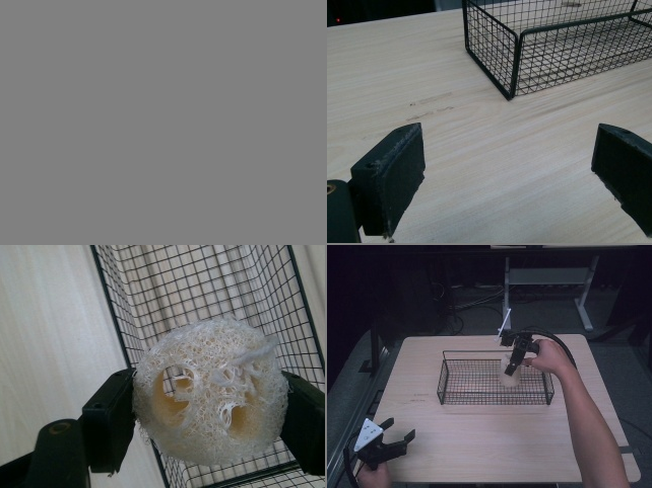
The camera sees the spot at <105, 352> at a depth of 10 inches.
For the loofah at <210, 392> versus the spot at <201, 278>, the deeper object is the spot at <201, 278>.
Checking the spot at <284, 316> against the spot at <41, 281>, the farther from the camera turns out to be the spot at <41, 281>.
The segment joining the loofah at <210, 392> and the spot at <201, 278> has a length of 8 inches.
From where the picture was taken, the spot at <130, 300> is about 10 inches away.
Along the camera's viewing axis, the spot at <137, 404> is 3 inches out.
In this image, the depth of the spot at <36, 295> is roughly 11 inches.
